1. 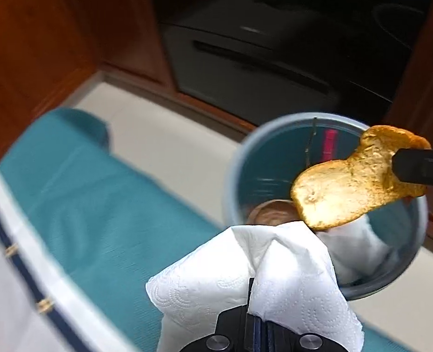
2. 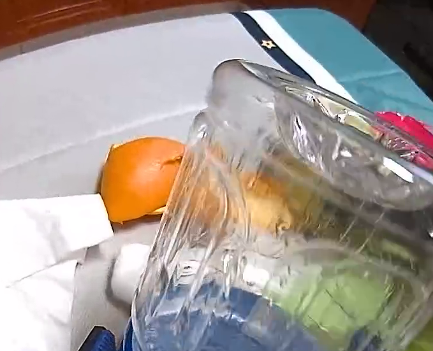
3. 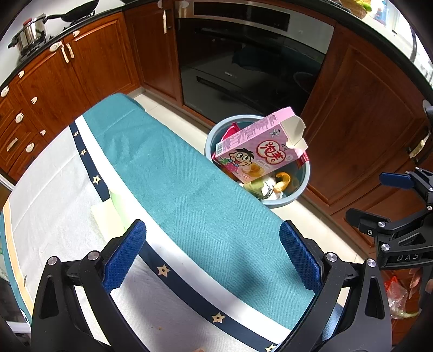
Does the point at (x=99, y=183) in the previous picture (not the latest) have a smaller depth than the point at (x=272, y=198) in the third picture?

yes

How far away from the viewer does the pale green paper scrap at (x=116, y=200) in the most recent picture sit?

0.210m

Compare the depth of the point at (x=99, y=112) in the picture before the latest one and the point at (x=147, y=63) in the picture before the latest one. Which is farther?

the point at (x=147, y=63) in the picture before the latest one

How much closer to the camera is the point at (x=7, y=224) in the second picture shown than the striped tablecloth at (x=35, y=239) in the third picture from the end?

0.049m

